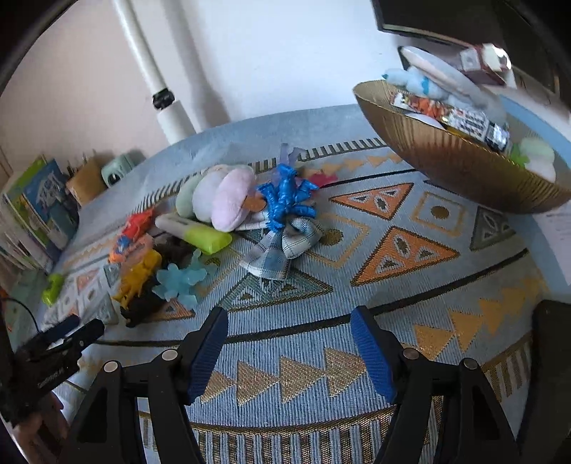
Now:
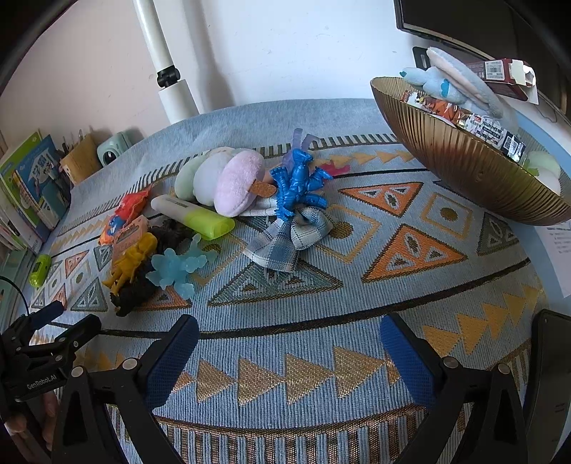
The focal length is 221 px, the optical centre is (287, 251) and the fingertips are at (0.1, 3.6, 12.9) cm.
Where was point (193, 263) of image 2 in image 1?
[194, 277]
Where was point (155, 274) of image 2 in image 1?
[161, 288]
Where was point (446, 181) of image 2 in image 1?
[435, 179]
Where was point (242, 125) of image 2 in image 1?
[238, 141]
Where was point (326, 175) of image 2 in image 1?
[313, 186]
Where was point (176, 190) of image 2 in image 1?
[178, 209]
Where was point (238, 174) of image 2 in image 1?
[230, 192]
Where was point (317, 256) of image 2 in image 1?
[308, 263]
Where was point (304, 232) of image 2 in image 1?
[293, 242]
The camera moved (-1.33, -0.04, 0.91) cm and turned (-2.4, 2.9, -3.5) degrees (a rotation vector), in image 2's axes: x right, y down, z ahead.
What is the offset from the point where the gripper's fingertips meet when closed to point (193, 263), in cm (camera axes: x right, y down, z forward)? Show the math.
Match in image 1: (194, 277)
Lens distortion: small
Corrected for the turn = (194, 277) rotated by (2.4, -2.9, 3.5) degrees = (180, 262)
Shift in x = 180 − 193 = -13 px
Pixels from centre = 180 − 287 = -107 px
Depth = (focal length × move right − pixels from centre × move ahead) ÷ shift = (221 × (-1.33) − (-107) × 0.91) ÷ (-13) = (-293.93 − (-97.37)) ÷ (-13) = -196.56 ÷ (-13) = 15.1 cm
Right of the camera ≈ -7.0 cm
Down from the camera ≈ 0.9 cm
Offset = (right, down, depth) − fingertips = (-7.0, 0.9, 15.1) − (0.1, 3.6, 12.9) = (-7.1, -2.7, 2.2) cm
Between the fingers? no
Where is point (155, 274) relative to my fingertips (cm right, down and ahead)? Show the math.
Match in image 1: (161, 288)
Lens distortion: too large to triangulate
Depth ≈ 13.8 cm
Right of the camera ≈ -9.5 cm
Down from the camera ≈ 1.7 cm
Offset = (right, down, depth) − fingertips = (-9.5, 1.7, 13.8) − (0.1, 3.6, 12.9) = (-9.6, -1.9, 0.9) cm
Between the fingers? no
